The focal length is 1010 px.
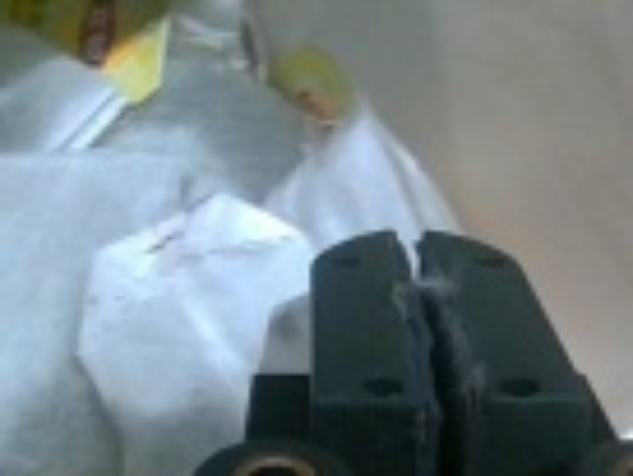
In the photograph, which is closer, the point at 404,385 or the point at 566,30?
the point at 404,385

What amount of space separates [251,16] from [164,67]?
0.071 feet

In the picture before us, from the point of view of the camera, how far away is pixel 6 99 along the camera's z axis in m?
0.166

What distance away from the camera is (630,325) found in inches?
5.96

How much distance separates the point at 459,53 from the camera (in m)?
0.153

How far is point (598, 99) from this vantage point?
134 millimetres

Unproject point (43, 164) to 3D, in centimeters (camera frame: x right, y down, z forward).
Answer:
(-4.0, -1.1, 14.9)

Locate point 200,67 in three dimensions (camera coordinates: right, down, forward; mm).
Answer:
(-22, -32, 190)

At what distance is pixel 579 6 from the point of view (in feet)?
0.422

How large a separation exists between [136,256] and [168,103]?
41mm

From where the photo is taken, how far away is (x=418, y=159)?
176 mm

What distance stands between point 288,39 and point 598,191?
0.074m

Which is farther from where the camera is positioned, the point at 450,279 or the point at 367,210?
the point at 367,210

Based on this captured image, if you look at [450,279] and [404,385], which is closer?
[404,385]

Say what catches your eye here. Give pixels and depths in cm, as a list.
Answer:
- tea bags [6, 307]: 15.0 cm
- white box [538, 34]: 13.7 cm

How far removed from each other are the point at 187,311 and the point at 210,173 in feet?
0.113

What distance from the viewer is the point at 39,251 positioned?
150 mm

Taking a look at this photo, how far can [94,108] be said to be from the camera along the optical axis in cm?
16.5
